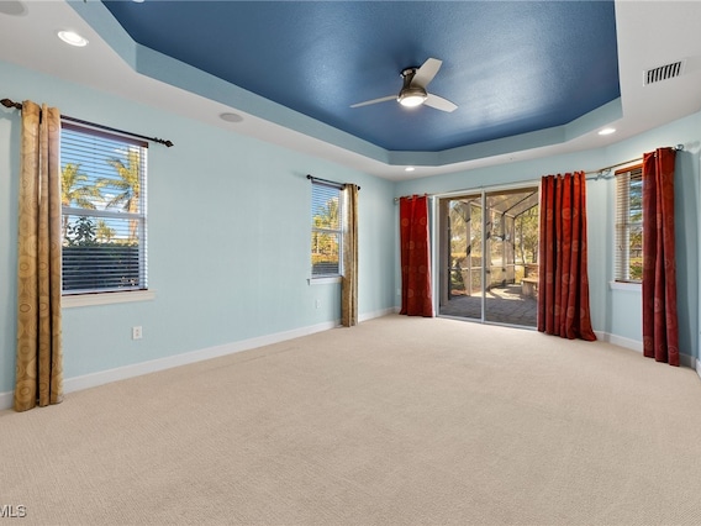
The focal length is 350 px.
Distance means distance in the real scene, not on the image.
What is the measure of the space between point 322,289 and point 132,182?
286cm

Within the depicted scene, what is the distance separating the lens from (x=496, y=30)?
2654 mm

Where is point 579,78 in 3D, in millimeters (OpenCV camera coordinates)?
(2139, -1728, 3418)

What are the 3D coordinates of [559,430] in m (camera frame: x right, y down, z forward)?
(1.34, 1.07, 2.34)

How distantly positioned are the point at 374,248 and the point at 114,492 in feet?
16.9

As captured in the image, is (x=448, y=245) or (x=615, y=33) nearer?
(x=615, y=33)

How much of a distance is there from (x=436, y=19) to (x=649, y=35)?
1.34 metres

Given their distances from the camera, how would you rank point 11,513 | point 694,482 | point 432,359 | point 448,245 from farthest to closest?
point 448,245 > point 432,359 > point 694,482 > point 11,513

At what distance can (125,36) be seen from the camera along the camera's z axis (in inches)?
102

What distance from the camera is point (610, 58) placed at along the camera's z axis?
10.1ft

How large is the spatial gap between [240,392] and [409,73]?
3067mm

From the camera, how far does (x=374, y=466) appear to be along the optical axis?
1906 mm

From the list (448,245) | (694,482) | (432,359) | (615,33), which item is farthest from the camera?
(448,245)

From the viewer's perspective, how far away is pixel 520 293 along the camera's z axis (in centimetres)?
744

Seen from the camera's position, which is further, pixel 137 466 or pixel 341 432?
pixel 341 432

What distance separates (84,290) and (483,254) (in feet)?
17.8

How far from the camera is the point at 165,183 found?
11.3 ft

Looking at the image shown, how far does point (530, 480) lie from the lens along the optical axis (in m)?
1.81

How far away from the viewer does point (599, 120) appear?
160 inches

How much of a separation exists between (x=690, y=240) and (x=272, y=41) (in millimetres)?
4395

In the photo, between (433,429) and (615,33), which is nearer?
(433,429)

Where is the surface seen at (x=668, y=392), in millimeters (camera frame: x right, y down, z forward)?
(2611, 1063, 3035)

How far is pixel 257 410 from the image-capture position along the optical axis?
2565 millimetres
